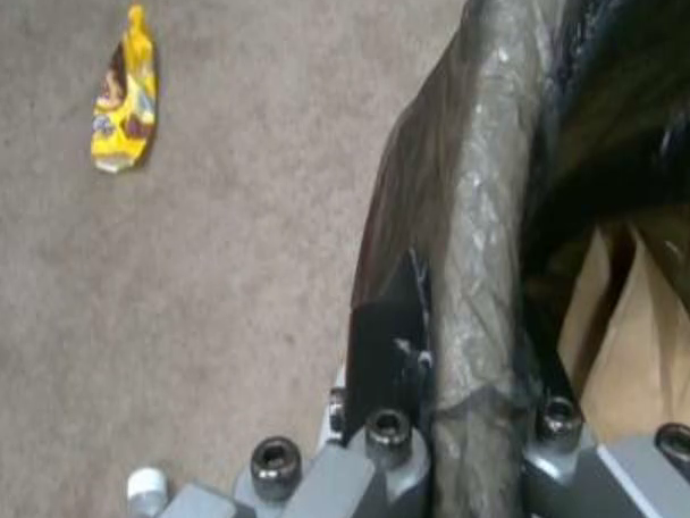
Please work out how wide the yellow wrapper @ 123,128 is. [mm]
Measured across, the yellow wrapper @ 123,128 comes to 66 millimeters.
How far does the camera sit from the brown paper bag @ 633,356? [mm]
The depth of the brown paper bag @ 633,356 is 276 millimeters.
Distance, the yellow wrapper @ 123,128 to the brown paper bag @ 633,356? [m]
The real-world distance between the yellow wrapper @ 123,128 and the brown paper bag @ 633,356 is approximately 0.620 meters.
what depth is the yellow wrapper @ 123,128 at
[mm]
The distance between the lens and the yellow wrapper @ 123,128 is 686 millimeters.
